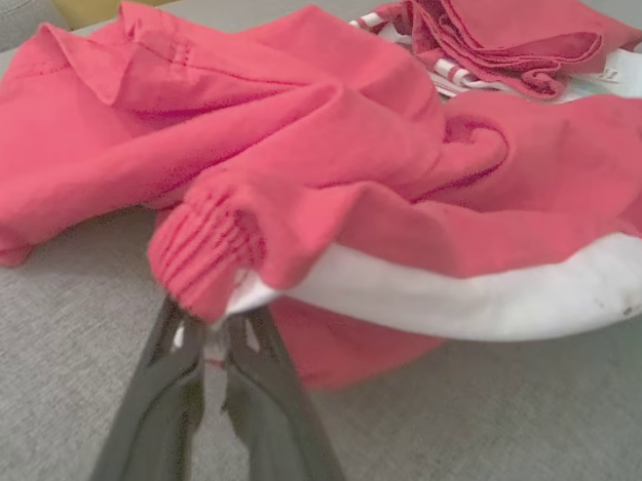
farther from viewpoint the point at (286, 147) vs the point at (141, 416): the point at (286, 147)
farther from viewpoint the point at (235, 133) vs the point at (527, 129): the point at (527, 129)
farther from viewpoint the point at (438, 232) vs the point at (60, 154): the point at (60, 154)
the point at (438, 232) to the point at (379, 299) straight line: 0.9 inches
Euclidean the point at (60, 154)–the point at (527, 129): 5.7 inches
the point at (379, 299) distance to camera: 4.1 inches
